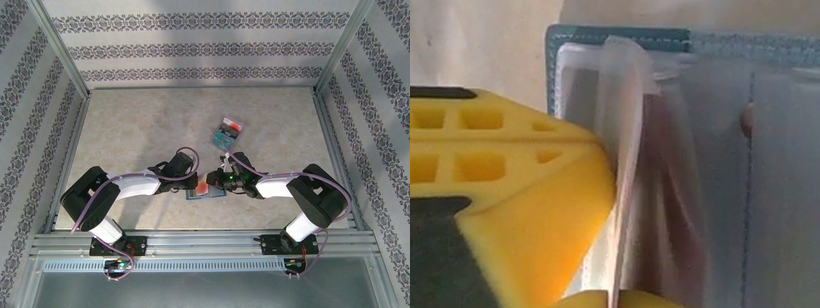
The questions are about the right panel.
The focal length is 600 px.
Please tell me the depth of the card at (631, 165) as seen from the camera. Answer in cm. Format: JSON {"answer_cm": 12.4}
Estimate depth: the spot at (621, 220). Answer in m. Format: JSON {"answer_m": 0.123}
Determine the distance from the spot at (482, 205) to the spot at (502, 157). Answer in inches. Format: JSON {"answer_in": 0.7}
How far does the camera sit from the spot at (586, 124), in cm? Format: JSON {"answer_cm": 15.2}
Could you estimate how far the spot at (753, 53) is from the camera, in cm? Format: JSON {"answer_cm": 11.1}
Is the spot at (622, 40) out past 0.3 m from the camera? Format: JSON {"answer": false}
